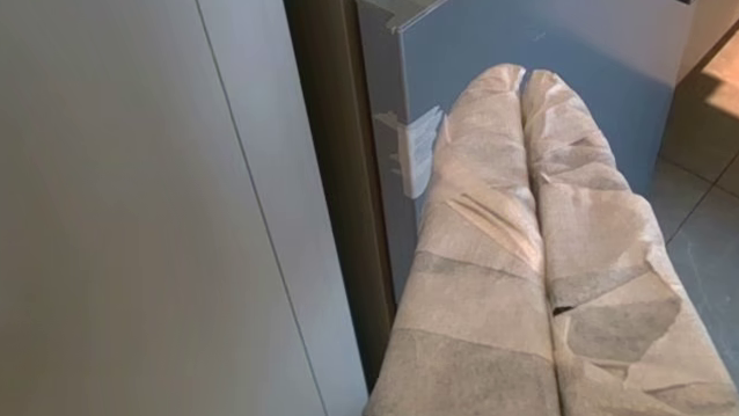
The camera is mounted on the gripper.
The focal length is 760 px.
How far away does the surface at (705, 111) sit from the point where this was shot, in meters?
1.426 meters
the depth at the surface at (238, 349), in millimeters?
728 millimeters
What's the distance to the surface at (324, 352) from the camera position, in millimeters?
835 millimeters
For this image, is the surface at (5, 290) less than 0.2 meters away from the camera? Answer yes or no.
no
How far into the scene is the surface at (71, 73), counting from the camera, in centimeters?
44.0 centimeters
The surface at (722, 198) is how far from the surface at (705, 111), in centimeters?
21.6 centimeters
